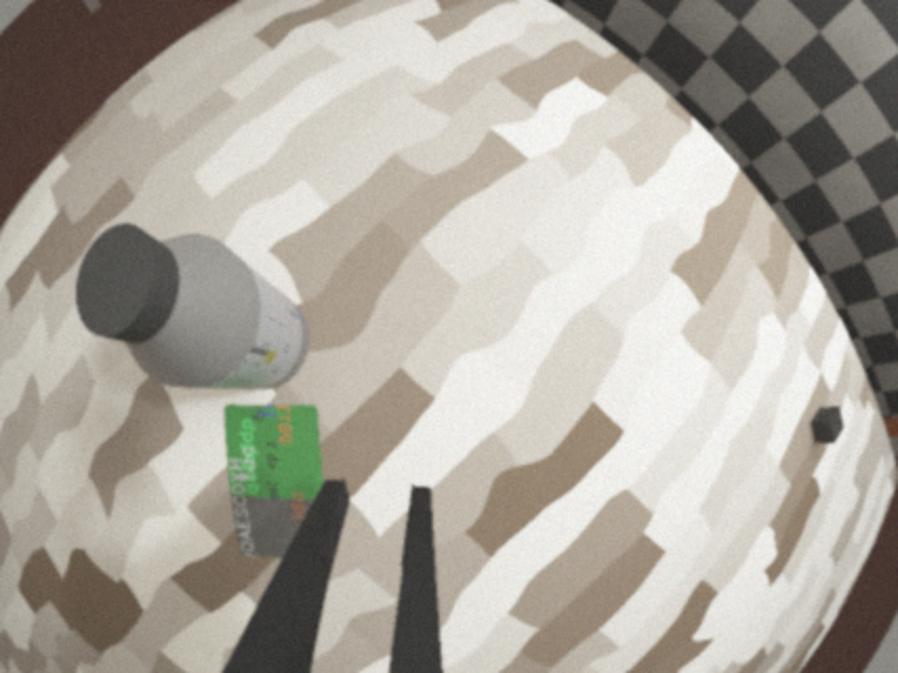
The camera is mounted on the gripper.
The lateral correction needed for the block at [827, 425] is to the right.
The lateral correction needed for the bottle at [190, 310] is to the left.
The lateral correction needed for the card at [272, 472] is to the left.
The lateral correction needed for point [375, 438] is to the left.
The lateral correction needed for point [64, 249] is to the left.
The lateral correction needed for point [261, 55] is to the left.
